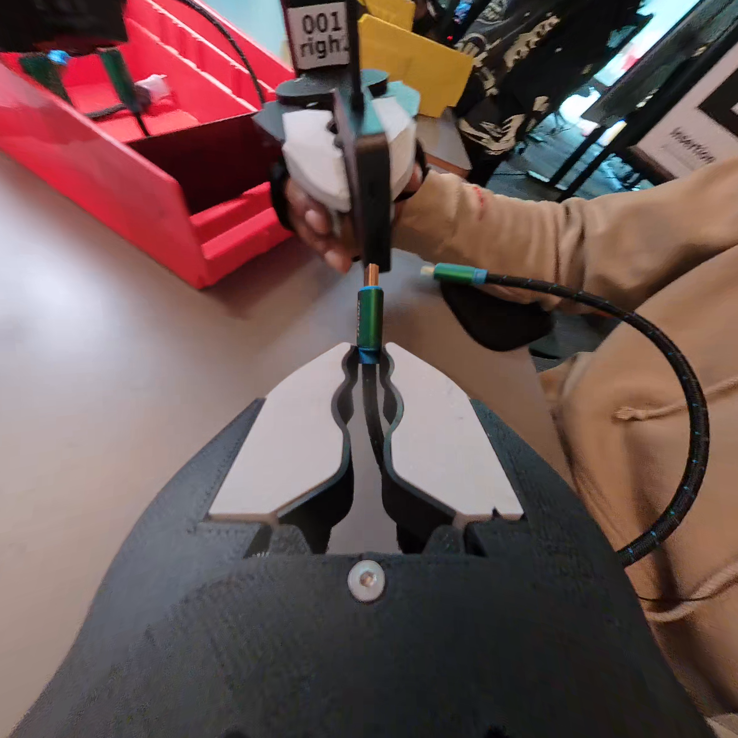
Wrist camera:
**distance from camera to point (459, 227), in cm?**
about 31.0cm

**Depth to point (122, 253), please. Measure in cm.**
about 25.6cm

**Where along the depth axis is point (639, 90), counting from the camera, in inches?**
about 24.7in

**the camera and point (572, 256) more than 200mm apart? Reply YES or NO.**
YES

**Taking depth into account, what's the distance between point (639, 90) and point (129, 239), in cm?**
about 95.1cm

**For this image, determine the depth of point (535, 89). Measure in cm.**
about 71.7cm

